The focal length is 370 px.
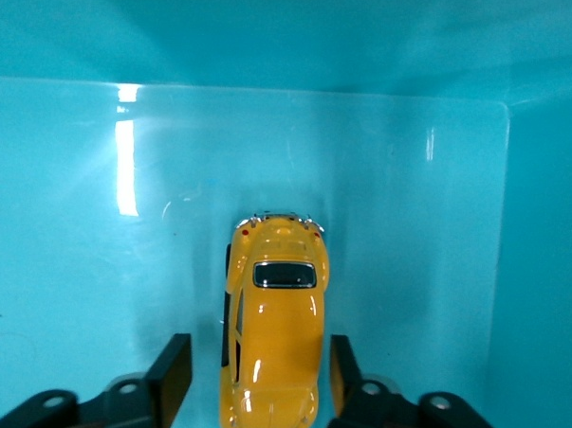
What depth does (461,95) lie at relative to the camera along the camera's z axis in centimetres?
17.9

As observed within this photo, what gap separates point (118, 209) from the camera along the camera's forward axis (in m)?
0.165

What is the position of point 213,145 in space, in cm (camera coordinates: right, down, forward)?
(-3.3, -3.2, 16.8)

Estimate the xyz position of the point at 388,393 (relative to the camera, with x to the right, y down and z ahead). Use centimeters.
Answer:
(3.1, 5.5, 11.2)

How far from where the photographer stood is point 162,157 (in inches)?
6.52

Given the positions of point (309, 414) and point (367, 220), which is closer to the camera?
point (309, 414)

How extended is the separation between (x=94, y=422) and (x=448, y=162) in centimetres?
18.4

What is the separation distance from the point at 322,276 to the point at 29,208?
0.131m

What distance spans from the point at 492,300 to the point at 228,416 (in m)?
0.154

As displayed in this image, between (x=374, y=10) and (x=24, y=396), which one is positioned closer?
(x=374, y=10)

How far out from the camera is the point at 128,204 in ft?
0.544

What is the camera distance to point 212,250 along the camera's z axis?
175 millimetres

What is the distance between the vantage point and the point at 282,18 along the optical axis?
102mm

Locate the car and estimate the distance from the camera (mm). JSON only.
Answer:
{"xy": [274, 332], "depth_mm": 144}

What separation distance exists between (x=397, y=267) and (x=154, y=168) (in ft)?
0.429

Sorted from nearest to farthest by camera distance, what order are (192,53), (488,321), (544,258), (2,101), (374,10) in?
1. (374,10)
2. (192,53)
3. (2,101)
4. (544,258)
5. (488,321)

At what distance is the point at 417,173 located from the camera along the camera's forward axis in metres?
0.187

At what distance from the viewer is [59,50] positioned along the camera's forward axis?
12.4 cm
